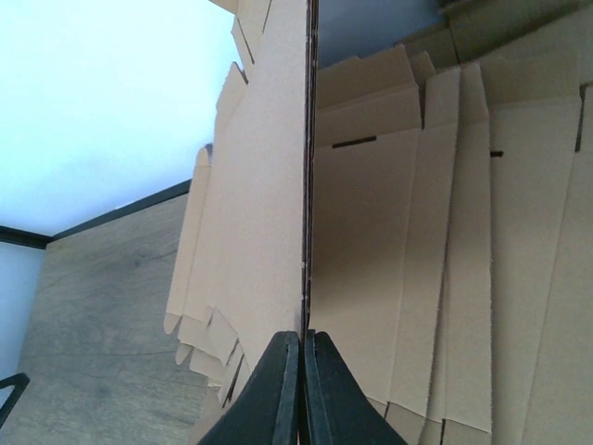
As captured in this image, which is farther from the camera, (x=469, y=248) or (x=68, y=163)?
(x=68, y=163)

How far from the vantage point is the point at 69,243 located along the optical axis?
74.1 cm

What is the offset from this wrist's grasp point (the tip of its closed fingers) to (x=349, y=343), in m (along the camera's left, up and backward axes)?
(-0.041, -0.059, -0.183)

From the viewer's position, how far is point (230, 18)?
29.8 cm

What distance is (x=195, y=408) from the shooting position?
0.41 metres

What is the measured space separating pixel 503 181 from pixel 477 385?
0.422 ft

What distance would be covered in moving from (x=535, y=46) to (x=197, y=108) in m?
0.32

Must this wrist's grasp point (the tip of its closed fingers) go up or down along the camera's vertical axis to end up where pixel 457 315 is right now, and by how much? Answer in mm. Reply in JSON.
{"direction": "down", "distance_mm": 26}

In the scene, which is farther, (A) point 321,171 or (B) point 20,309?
(B) point 20,309

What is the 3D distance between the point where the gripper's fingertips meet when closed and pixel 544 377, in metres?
0.17

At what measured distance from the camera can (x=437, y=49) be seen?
30.4cm

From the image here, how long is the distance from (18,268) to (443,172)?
3.048ft

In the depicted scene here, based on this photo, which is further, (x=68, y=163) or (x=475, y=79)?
(x=68, y=163)

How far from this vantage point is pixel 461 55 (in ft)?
0.96

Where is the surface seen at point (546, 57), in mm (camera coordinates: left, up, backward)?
(-159, 104, -226)

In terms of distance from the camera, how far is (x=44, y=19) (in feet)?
0.96

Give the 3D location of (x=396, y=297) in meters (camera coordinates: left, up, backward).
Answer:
(-0.074, -0.054, -0.263)

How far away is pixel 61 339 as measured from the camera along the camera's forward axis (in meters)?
0.65

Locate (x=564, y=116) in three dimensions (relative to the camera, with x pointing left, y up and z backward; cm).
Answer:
(-16.6, 6.5, -22.0)

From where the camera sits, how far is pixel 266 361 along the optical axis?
2.94 inches

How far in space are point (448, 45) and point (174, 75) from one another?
0.26 metres

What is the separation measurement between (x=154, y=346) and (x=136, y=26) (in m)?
0.39

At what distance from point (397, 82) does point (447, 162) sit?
77mm

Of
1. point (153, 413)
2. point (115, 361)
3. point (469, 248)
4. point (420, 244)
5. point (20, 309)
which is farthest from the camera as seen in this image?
point (20, 309)

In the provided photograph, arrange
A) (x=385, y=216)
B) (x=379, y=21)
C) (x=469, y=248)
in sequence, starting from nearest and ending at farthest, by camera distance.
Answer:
(x=469, y=248) < (x=385, y=216) < (x=379, y=21)

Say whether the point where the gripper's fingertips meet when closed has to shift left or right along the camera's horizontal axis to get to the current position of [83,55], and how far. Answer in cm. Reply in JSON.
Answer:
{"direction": "left", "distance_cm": 19.5}

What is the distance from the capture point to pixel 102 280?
2.031ft
